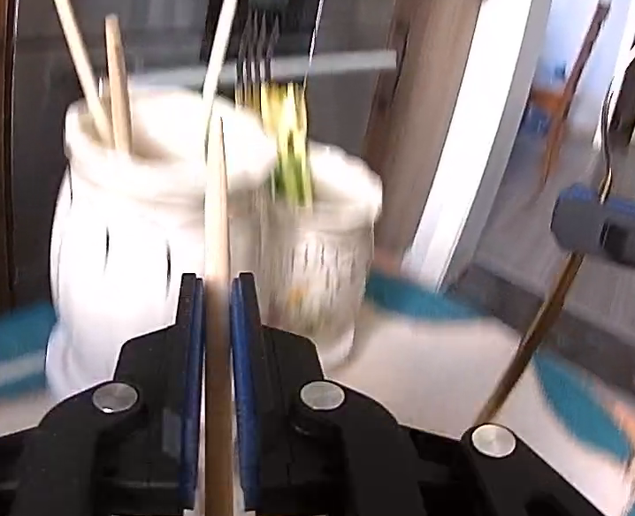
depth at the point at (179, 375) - 3.5 in
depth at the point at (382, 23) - 29.6 in
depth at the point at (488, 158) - 47.9 in
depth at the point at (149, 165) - 6.9 in
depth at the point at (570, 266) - 7.0 in
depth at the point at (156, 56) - 17.7 in
